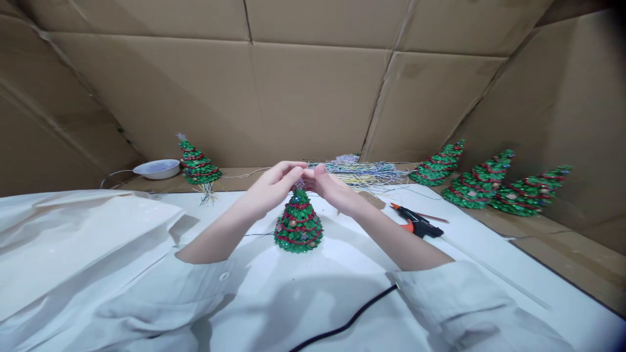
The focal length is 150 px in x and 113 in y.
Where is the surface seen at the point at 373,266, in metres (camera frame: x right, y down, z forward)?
(0.111, 0.213, 0.272)

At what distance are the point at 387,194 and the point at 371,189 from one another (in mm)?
50

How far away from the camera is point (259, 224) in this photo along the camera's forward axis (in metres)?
0.343

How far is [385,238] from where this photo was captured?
204mm

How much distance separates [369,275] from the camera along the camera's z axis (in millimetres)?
259

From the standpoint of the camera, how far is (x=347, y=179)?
19.56 inches

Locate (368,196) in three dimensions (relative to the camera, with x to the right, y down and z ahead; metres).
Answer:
(0.166, 0.077, 0.447)

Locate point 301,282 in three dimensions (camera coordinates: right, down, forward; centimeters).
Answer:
(-1.7, 22.8, 24.9)

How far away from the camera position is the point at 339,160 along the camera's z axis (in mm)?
666

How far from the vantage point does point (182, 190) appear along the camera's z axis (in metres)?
0.458

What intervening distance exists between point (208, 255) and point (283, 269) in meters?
0.152

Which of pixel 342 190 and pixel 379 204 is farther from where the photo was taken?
pixel 379 204

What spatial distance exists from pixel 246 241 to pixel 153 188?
41.2 cm

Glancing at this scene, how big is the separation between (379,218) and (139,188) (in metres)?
0.680

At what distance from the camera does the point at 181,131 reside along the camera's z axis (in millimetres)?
547

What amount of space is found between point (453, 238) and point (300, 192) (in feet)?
1.178

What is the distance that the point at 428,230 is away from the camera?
0.327 metres

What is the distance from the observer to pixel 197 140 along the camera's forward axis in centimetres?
55.4

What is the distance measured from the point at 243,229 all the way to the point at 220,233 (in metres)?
0.023
